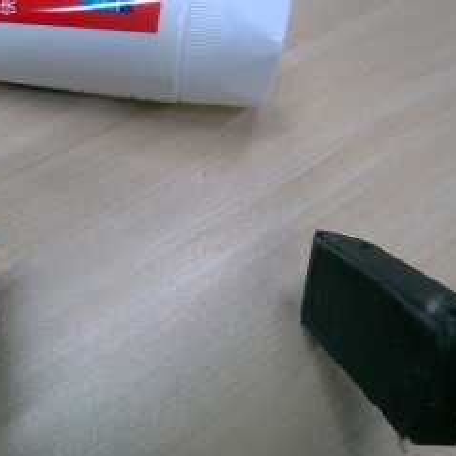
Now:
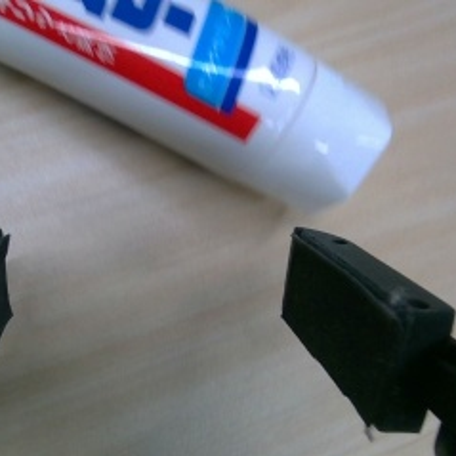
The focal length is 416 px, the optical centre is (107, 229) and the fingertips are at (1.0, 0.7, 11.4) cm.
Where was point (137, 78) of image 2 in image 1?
[40, 18]
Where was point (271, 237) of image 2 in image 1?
[247, 152]
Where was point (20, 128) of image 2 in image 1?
out of view
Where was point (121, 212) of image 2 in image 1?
[76, 167]
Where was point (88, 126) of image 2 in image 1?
[31, 107]
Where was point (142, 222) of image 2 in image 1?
[100, 170]
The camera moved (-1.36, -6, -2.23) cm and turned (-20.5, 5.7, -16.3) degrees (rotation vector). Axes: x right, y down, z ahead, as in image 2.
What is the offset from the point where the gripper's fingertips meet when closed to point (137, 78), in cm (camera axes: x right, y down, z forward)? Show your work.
In image 1: (40, 18)
Lens distortion: small
With the camera's turn undone = (40, 18) rotated by (20.5, -5.7, 16.3) degrees = (78, -251)
Disparity in y = -251 − 78 = -329 px
Pixels from centre = -251 − 229 = -480 px
Depth = (focal length × move down − pixels from centre × move ahead) ÷ disparity = (416 × (-6) − (-480) × (-2.23)) ÷ (-329) = (-2496 − 1070.4) ÷ (-329) = -3566.4 ÷ (-329) = 10.8 cm
Right of the camera = (x − centre x) × depth ÷ focal length = (137 − 107) × 10.8 ÷ 416 = 0.8 cm
Down from the camera = (y − centre y) × depth ÷ focal length = (78 − 229) × 10.8 ÷ 416 = -3.9 cm
From the fingertips = (right, down, depth) − fingertips = (0.8, -3.9, 10.8) − (1.0, 0.7, 11.4) = (-0.2, -4.6, -0.6) cm
Would the fingertips close on that exact spot? no
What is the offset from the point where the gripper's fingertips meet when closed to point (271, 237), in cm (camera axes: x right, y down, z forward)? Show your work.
In image 1: (247, 152)
Lens distortion: small
With the camera's turn undone = (247, 152) rotated by (20.5, -5.7, 16.3) degrees = (256, 31)
Disparity in y = 31 − 237 = -206 px
Pixels from centre = 31 − 229 = -198 px
Depth = (focal length × move down − pixels from centre × move ahead) ÷ disparity = (416 × (-6) − (-198) × (-2.23)) ÷ (-206) = (-2496 − 441.54) ÷ (-206) = -2937.54 ÷ (-206) = 14.3 cm
Right of the camera = (x − centre x) × depth ÷ focal length = (271 − 107) × 14.3 ÷ 416 = 5.6 cm
Down from the camera = (y − centre y) × depth ÷ focal length = (237 − 229) × 14.3 ÷ 416 = 0.3 cm
From the fingertips = (right, down, depth) − fingertips = (5.6, 0.3, 14.3) − (1.0, 0.7, 11.4) = (4.6, -0.4, 2.9) cm
Would the fingertips close on that exact spot? no
